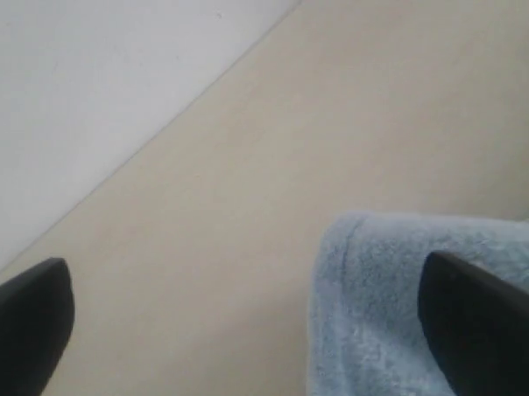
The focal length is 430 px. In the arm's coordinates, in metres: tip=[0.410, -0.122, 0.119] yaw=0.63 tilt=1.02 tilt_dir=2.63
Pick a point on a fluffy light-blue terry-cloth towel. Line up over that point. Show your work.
Fluffy light-blue terry-cloth towel: at (374, 371)
Going straight down, the gripper lands at: (359, 350)
Gap right in the picture ≈ 0.006 m
Gap up in the picture ≈ -0.008 m
Picture right, in the arm's axes = (cos(yaw), sin(yaw)) = (cos(0.63), sin(0.63)) = (0.808, 0.589)
Picture up, in the arm's axes = (-sin(yaw), cos(yaw)) = (-0.589, 0.808)
Move = gap right × picture right + gap up × picture up = 0.006 × (0.808, 0.589) + (-0.008) × (-0.589, 0.808) = (0.010, -0.003) m
Target = tip + move = (0.410, -0.122) + (0.010, -0.003) = (0.420, -0.125) m
Length of the move = √(0.010² + (-0.003)²) = 0.010 m
Lined up before moving (within 0.02 m)? 0.010 < 0.02, so yes
